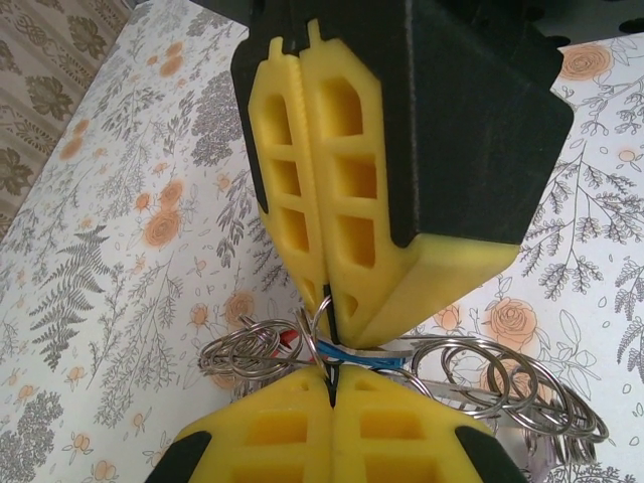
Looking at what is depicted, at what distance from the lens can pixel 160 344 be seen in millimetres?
329

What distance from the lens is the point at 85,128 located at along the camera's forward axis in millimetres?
557

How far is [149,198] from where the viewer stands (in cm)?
42.7

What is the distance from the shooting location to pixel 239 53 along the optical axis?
8.6 centimetres

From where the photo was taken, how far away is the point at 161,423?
29.4 cm

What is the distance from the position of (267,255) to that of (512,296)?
0.190 m

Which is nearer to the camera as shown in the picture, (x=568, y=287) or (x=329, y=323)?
(x=329, y=323)

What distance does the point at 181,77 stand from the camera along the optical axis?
0.523 m

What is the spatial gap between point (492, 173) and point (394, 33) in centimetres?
3.0

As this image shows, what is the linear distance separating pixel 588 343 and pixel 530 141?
0.651ft

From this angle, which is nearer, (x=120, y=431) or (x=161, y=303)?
(x=120, y=431)

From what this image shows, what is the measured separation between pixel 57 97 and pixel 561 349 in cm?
74.0

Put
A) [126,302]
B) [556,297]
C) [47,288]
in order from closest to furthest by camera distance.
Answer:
1. [556,297]
2. [126,302]
3. [47,288]

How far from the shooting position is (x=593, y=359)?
0.216 m

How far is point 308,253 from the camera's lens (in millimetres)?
87

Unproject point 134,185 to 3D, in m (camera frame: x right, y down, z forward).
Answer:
(-0.220, -0.065, 0.449)

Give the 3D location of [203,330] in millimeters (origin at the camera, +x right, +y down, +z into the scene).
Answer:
(-99, 72, 320)
